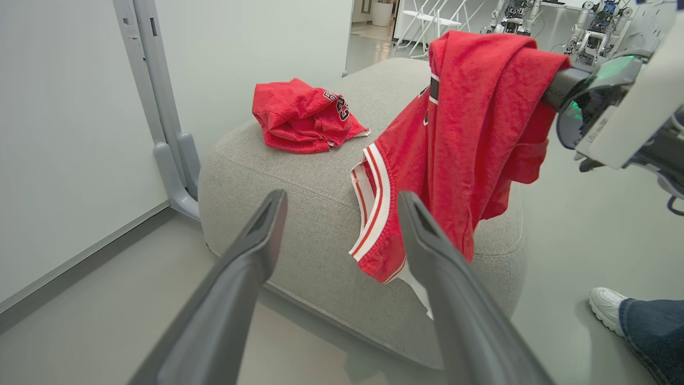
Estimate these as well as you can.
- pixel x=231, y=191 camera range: 0.451 meters
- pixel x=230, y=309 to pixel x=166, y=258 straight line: 0.728 meters
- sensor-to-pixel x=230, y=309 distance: 0.063 meters
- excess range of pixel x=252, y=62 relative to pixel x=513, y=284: 0.465 meters
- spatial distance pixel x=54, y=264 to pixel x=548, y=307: 1.094 meters
